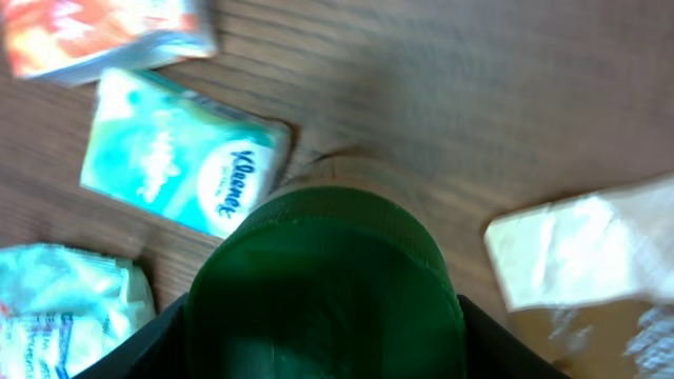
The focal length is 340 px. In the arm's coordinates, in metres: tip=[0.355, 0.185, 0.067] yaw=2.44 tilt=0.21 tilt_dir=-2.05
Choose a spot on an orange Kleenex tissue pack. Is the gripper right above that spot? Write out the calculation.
Orange Kleenex tissue pack: at (71, 37)
Going straight down, the gripper lands at: (342, 227)
Offset right in the image ~ -0.100 m
Offset up in the image ~ 0.082 m
Image right, in the arm's axes = (cos(yaw), sin(yaw)) = (cos(2.44), sin(2.44)) = (-0.764, 0.645)
Image up, in the arm's axes = (-sin(yaw), cos(yaw)) = (-0.645, -0.764)
Move = offset right * image right + offset up * image up = -0.100 * (-0.764, 0.645) + 0.082 * (-0.645, -0.764) = (0.024, -0.127) m
Target = tip + move = (0.355, 0.185) + (0.024, -0.127) = (0.379, 0.058) m
Distance to move = sqrt(0.024**2 + (-0.127)**2) = 0.129 m
Lined up (within 0.02 m)? 0.129 >= 0.02, so no
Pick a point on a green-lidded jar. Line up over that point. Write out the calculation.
Green-lidded jar: at (321, 301)
Going straight down, the gripper lands at: (342, 227)
Offset right in the image ~ 0.000 m
Offset up in the image ~ 0.021 m (measured in the arm's xy plane; from this camera angle, the point appears below the landing spot)
Image right, in the arm's axes = (cos(yaw), sin(yaw)) = (cos(2.44), sin(2.44)) = (-0.764, 0.645)
Image up, in the arm's axes = (-sin(yaw), cos(yaw)) = (-0.645, -0.764)
Move = offset right * image right + offset up * image up = 0.000 * (-0.764, 0.645) + 0.021 * (-0.645, -0.764) = (-0.014, -0.016) m
Target = tip + move = (0.355, 0.185) + (-0.014, -0.016) = (0.341, 0.169) m
Distance to move = sqrt((-0.014)**2 + (-0.016)**2) = 0.021 m
Already lined up (within 0.02 m)? 0.021 >= 0.02, so no
